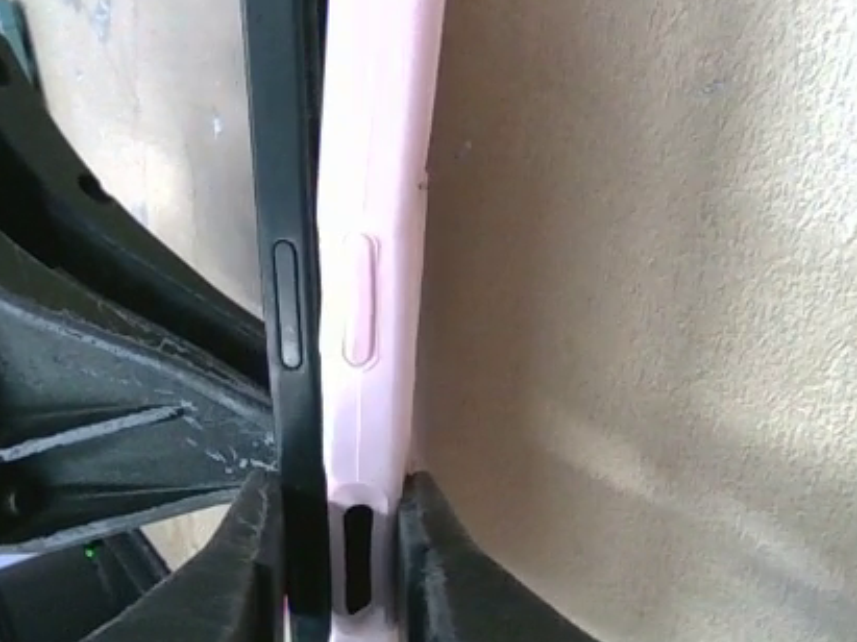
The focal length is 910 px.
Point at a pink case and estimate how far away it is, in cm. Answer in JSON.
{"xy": [359, 121], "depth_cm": 10.8}
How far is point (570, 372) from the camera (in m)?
0.162
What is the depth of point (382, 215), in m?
0.112
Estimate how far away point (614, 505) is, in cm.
16.2
